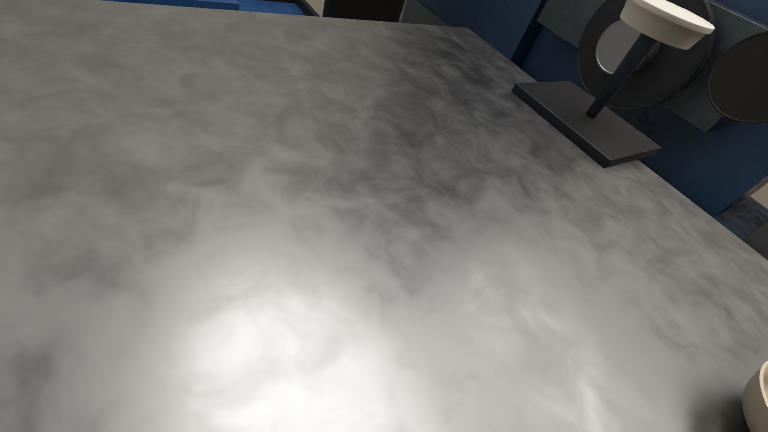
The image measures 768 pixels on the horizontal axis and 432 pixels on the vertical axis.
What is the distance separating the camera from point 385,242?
1.365 feet

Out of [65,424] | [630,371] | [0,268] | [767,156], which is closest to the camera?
[65,424]

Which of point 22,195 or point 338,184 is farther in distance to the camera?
point 338,184

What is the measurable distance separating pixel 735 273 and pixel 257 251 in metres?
0.674

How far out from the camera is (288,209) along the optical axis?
0.410m

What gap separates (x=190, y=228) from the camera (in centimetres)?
36.0

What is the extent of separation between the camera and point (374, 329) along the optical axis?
1.121 feet

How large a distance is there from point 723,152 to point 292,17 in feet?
5.416

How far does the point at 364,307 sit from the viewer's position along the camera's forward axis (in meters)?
0.354

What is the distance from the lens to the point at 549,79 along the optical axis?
1.981 meters

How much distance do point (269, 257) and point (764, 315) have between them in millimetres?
647

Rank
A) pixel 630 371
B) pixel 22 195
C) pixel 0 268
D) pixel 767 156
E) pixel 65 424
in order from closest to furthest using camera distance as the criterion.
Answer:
pixel 65 424
pixel 0 268
pixel 22 195
pixel 630 371
pixel 767 156

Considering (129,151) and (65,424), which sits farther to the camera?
(129,151)

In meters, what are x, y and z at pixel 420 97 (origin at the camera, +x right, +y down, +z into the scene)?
(0.064, -0.207, 0.670)

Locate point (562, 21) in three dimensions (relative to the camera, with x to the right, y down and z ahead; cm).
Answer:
(80.1, -87.2, 171.8)

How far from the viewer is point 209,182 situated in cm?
40.5

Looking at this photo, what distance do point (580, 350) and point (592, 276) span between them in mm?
119

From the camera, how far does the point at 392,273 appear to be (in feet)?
1.280

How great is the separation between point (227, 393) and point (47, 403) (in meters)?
0.106

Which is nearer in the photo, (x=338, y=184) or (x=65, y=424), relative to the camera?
(x=65, y=424)

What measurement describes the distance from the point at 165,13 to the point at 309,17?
264 mm

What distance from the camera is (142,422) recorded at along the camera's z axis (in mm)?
250

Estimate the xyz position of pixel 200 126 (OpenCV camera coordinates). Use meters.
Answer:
(-0.221, -0.108, 0.461)
